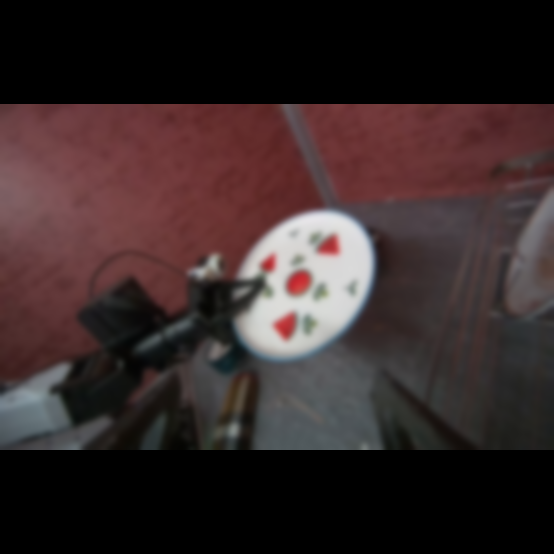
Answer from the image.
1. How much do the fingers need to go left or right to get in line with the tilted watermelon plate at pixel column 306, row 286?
4.5 cm to the right.
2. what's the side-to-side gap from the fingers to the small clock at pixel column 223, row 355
10.7 cm to the left.
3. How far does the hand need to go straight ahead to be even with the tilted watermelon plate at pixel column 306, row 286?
15.6 cm.
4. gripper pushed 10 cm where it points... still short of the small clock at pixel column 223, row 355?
Yes.
